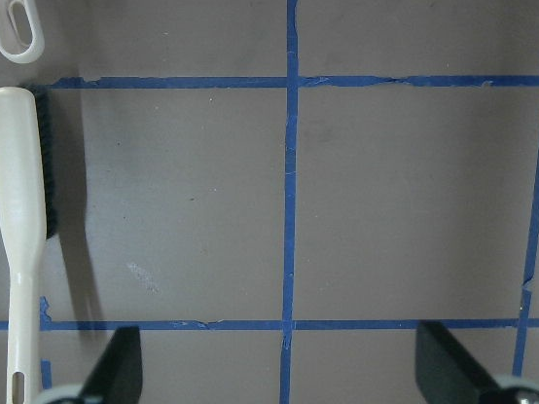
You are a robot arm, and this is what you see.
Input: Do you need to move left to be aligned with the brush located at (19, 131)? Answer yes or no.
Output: yes
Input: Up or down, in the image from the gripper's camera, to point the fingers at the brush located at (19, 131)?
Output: up
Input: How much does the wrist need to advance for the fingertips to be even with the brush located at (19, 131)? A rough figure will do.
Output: roughly 0.21 meters
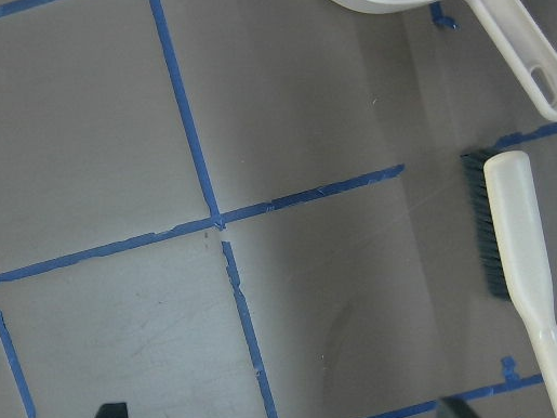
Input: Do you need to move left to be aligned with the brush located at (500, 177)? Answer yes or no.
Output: no
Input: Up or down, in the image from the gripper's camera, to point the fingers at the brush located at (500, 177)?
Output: up
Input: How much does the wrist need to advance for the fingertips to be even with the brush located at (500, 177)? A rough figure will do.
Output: roughly 0.27 meters
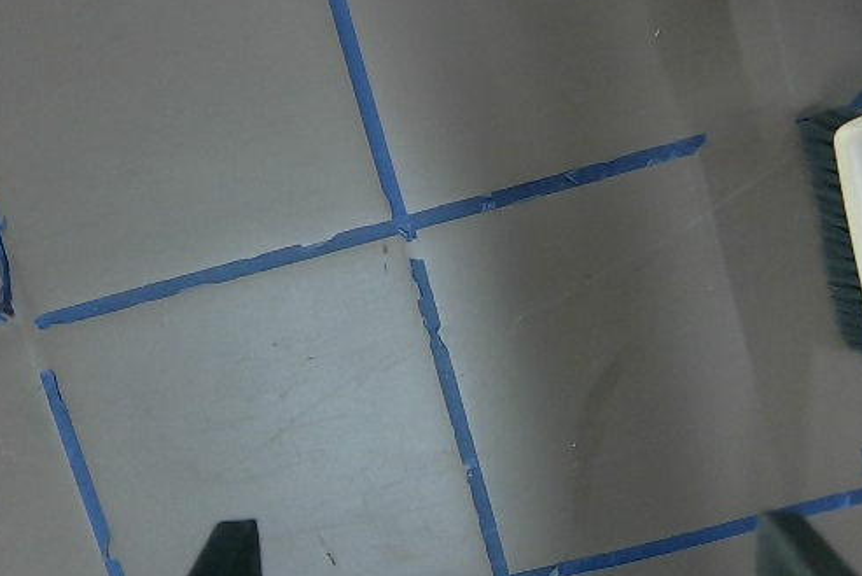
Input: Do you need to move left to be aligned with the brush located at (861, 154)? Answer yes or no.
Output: no
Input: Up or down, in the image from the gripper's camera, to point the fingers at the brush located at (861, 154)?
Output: up
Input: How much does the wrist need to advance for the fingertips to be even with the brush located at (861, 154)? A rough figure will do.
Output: roughly 0.27 meters
